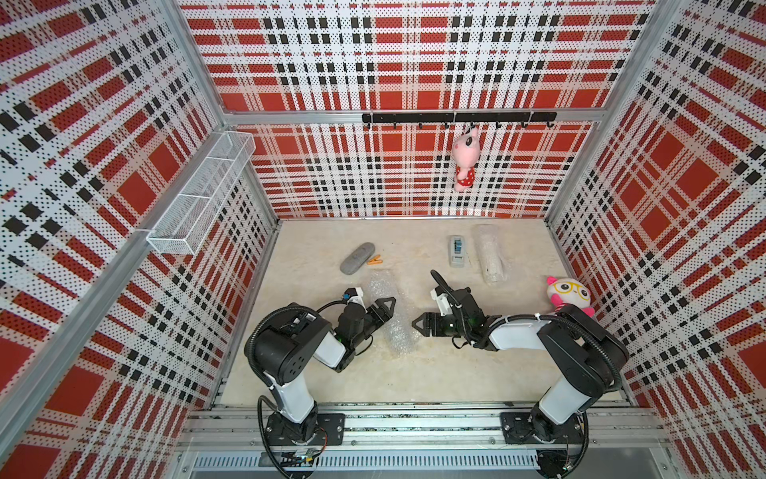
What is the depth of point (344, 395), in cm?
81.3
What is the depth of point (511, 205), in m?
1.244
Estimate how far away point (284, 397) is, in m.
0.556
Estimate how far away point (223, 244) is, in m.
0.943
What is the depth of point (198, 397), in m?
0.817
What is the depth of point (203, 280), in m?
0.842
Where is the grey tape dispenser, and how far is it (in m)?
(457, 244), 1.081 m
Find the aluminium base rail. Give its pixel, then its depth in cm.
(231, 432), 75.8 cm
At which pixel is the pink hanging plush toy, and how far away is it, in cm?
(464, 153), 92.4 cm
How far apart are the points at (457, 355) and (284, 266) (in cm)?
69.0
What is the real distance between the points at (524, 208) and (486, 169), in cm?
27.1
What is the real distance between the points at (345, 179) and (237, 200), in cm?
39.2
